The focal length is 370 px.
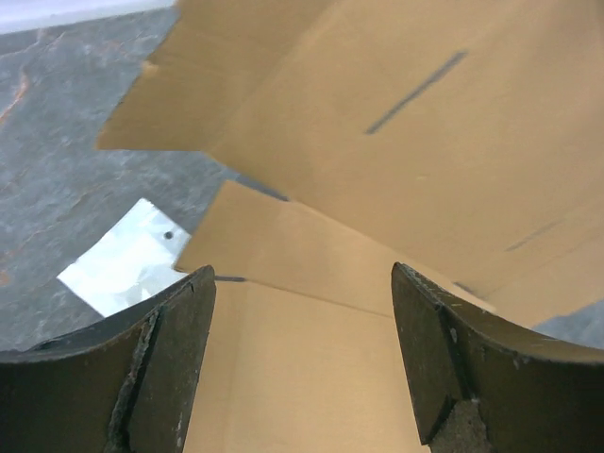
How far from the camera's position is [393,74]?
0.175m

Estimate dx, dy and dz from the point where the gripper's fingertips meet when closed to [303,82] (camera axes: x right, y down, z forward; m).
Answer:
(0.000, -0.087, 0.022)

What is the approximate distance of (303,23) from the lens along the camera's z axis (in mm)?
147

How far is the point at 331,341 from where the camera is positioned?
0.291m

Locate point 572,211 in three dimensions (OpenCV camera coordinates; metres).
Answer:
(0.241, -0.014, 0.334)

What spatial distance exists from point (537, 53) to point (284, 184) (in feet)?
0.489

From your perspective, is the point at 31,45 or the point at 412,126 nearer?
the point at 412,126

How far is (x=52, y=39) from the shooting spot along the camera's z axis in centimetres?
41.4

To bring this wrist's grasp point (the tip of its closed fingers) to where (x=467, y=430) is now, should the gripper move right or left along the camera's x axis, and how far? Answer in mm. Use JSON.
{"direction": "right", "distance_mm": 38}

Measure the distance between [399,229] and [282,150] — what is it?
129mm

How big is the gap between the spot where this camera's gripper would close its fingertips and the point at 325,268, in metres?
0.135

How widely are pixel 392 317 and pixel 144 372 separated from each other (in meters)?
0.296

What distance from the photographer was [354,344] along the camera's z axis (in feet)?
1.009

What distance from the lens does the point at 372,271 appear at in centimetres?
31.6

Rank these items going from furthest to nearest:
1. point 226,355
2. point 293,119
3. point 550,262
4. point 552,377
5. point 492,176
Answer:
point 550,262
point 492,176
point 226,355
point 293,119
point 552,377

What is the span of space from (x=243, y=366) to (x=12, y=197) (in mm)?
292

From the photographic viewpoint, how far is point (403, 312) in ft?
0.434

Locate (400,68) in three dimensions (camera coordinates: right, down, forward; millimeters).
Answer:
(44, -75, 174)

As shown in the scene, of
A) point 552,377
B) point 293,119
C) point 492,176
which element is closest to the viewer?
point 552,377

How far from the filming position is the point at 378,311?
0.338 meters

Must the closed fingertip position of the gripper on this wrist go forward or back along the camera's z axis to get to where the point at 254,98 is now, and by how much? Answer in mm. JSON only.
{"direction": "forward", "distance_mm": 23}

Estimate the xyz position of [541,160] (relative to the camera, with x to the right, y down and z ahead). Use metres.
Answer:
(0.165, -0.047, 0.260)

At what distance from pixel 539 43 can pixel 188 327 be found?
0.203 m

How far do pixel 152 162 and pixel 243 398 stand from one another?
0.275 meters

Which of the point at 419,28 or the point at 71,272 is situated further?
the point at 71,272

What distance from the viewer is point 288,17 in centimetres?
14.2

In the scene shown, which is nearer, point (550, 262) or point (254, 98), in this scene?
point (254, 98)
